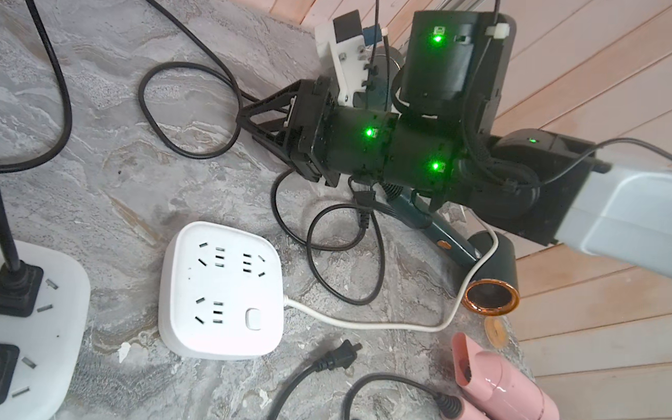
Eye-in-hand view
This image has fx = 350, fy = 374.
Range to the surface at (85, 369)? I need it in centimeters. 19.4
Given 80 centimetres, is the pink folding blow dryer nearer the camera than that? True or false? true
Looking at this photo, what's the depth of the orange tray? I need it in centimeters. no orange tray in this image
